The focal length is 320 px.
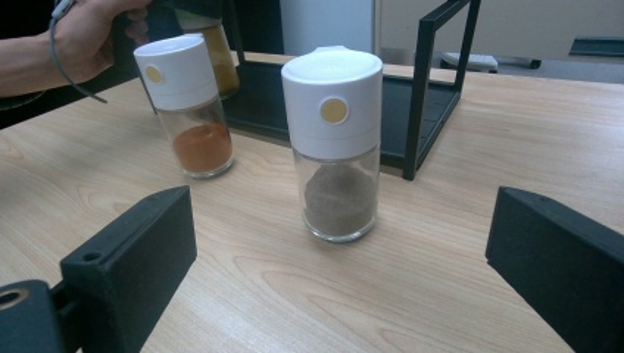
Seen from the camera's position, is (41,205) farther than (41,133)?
No

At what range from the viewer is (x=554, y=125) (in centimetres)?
37.0

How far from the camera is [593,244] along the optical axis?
0.212 ft

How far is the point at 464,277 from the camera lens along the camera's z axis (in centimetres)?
21.7

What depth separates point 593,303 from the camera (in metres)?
0.065

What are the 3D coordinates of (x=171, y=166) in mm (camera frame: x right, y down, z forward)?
(-162, -11, 369)

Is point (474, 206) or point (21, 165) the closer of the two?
point (474, 206)

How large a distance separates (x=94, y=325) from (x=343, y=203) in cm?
17.4

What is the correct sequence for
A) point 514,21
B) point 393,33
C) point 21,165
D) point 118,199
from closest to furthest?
1. point 118,199
2. point 21,165
3. point 514,21
4. point 393,33

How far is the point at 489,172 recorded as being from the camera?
309 mm

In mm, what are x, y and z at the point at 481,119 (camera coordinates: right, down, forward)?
(211, -71, 396)

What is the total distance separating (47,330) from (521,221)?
0.328 ft

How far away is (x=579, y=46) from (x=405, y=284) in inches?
62.50

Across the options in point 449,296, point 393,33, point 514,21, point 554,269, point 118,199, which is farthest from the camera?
point 393,33

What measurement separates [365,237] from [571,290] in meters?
0.187

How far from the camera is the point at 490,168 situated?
1.033 ft

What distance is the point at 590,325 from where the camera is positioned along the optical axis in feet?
0.218

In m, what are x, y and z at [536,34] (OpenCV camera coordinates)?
(0.948, -0.601, 1.341)

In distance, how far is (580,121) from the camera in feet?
1.225

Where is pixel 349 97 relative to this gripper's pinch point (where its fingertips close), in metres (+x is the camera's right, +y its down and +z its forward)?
(0.012, -0.050, 0.063)

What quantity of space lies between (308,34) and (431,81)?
5.258ft

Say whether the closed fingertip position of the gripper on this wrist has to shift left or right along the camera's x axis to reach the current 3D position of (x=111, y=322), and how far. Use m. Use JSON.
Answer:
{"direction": "left", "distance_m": 0.048}

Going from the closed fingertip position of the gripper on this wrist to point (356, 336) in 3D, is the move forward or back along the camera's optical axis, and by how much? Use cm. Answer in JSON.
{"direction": "forward", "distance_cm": 7.8}

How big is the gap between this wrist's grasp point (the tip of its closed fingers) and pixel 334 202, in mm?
110

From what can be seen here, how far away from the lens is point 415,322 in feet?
0.635

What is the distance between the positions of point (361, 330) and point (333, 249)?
2.65 inches

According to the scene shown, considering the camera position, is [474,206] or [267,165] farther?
[267,165]
